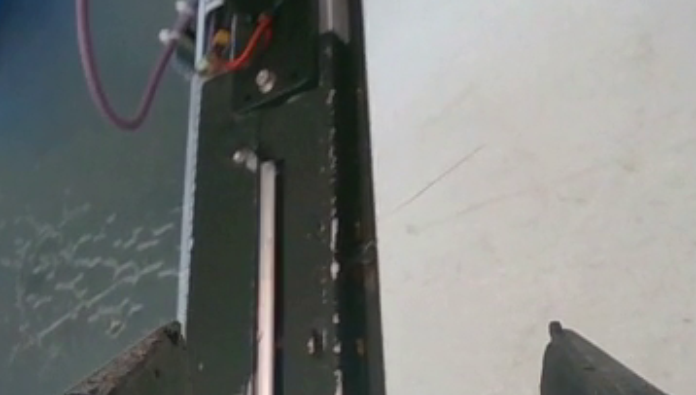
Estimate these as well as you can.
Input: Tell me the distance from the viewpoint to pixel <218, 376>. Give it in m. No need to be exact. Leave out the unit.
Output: 0.51
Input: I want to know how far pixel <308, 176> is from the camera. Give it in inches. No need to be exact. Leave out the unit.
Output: 21
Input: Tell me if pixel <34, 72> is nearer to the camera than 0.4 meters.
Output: Nope
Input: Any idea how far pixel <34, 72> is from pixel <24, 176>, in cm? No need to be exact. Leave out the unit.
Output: 12
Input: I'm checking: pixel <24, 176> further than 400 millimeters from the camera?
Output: Yep
